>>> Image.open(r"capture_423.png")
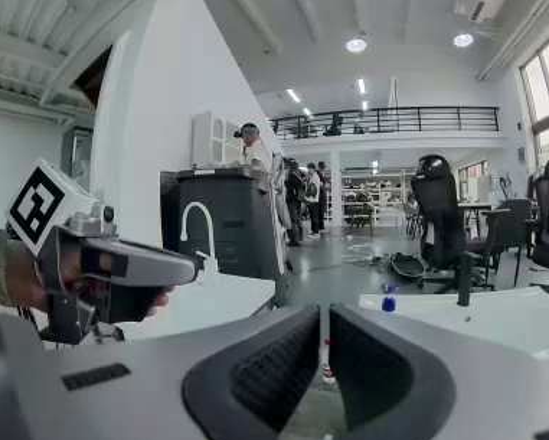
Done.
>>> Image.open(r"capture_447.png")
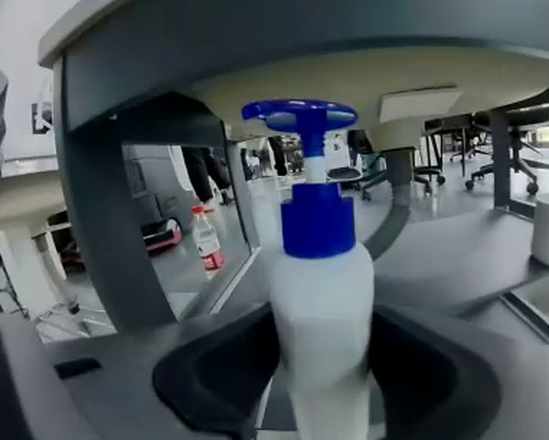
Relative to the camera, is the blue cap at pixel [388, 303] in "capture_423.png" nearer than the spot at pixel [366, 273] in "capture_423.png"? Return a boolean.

true

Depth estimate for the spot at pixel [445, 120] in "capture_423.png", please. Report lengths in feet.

around 14.7 ft

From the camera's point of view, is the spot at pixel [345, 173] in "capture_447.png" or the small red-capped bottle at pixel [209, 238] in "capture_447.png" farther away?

the spot at pixel [345, 173] in "capture_447.png"

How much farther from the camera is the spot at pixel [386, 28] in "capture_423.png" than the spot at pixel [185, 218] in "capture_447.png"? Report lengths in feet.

8.9 ft

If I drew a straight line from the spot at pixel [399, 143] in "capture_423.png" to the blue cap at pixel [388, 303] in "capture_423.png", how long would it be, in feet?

around 20.1 ft

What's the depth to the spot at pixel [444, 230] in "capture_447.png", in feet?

around 1.2 ft

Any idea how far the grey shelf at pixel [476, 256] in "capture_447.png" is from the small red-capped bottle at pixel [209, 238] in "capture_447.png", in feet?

around 2.0 ft

